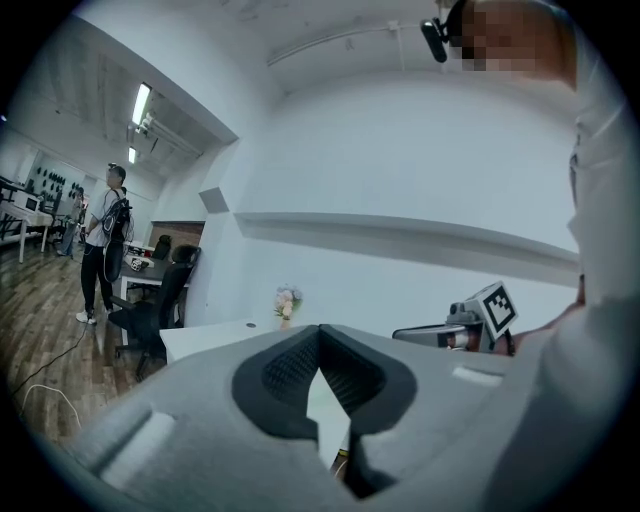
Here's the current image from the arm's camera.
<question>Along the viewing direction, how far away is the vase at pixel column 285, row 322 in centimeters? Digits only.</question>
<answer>80.3</answer>
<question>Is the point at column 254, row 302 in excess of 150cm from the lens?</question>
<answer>No</answer>
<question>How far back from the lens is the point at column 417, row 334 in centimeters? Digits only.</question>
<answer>17.3</answer>
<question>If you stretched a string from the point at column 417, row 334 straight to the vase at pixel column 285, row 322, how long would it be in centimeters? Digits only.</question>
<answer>76.2</answer>
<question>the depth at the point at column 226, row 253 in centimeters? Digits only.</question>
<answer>109.3</answer>
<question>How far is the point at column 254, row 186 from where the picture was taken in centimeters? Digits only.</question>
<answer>105.0</answer>
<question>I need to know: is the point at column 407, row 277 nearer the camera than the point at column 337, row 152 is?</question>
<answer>Yes</answer>
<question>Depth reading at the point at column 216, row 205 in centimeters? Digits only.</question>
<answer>111.6</answer>
